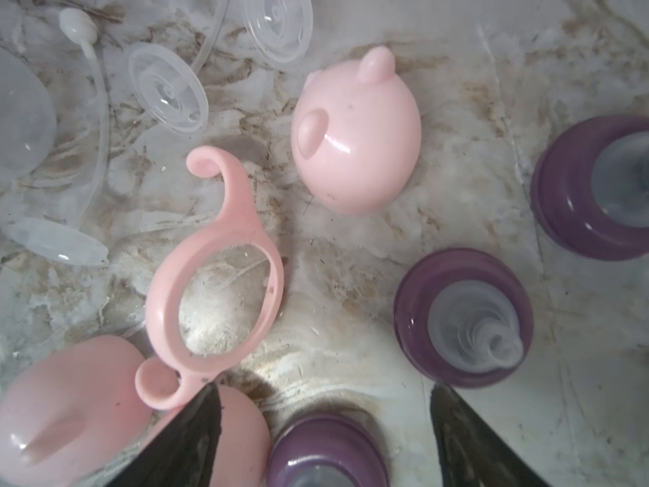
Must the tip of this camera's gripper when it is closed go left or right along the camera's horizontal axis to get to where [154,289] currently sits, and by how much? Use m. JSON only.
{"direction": "left", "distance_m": 0.068}

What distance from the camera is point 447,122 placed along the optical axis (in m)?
0.154

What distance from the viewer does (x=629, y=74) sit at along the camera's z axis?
0.142 metres

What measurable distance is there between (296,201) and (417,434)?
5.59 inches

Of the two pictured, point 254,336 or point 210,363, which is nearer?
point 210,363

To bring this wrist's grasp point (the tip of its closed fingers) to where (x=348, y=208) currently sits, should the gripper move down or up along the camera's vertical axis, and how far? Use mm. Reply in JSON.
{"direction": "up", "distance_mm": 67}

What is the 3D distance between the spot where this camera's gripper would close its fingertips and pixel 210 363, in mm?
65

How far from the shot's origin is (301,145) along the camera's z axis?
11.7 centimetres

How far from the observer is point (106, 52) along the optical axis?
0.185m

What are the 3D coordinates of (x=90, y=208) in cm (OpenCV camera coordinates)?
(-15.7, -2.2, 18.4)

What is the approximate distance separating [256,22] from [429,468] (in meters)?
0.266

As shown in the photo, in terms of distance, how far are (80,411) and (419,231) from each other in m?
0.197

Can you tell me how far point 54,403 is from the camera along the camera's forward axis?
13.7 centimetres

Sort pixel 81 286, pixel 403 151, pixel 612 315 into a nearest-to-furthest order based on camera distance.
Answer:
pixel 403 151 → pixel 612 315 → pixel 81 286

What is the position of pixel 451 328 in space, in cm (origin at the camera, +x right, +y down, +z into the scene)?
(5.9, 3.6, 12.6)

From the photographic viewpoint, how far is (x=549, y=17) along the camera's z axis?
14.8 cm

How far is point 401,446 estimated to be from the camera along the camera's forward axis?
0.505 feet

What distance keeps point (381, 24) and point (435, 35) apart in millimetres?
31

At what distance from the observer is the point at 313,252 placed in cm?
16.2

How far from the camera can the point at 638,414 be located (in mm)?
138

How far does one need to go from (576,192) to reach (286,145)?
0.151m

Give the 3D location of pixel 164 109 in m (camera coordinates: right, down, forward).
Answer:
(-0.095, -0.075, 0.162)

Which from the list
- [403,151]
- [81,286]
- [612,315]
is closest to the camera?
[403,151]

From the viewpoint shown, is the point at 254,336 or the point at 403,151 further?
the point at 254,336

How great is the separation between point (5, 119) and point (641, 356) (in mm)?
412

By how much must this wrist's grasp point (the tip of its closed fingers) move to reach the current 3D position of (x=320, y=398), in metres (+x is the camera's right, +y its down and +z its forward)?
(-0.004, 0.035, 0.065)

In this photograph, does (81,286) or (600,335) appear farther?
(81,286)
